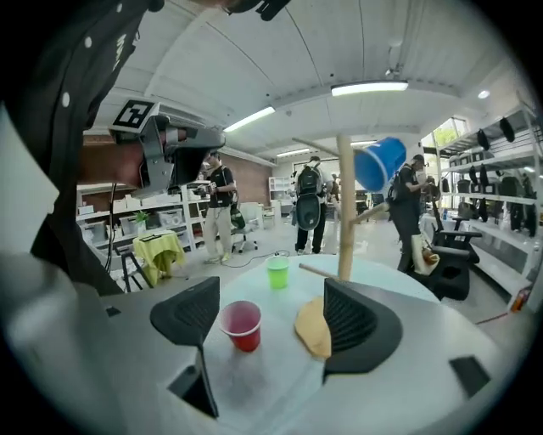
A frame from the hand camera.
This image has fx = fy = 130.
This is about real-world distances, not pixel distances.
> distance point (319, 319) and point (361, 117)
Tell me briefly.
Just about 3.95 metres.
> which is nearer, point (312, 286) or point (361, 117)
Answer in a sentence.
It looks like point (312, 286) is nearer.
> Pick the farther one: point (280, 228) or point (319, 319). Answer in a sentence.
I'd go with point (280, 228).
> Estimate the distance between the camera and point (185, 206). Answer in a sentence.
I'd estimate 2.26 metres.
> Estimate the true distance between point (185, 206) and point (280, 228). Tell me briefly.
About 2.66 metres, straight-line.
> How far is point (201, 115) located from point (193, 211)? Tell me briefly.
Around 2.12 metres.
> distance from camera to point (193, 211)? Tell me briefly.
Depth: 2.74 metres.
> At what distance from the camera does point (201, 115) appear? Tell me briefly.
Close to 2.09 metres.
